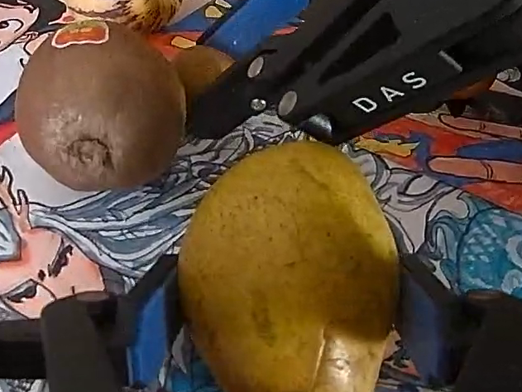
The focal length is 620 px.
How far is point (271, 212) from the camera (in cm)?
12.9
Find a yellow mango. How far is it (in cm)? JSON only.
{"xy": [289, 296], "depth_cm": 12.2}
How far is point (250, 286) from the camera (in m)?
0.124
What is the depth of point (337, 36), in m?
0.165
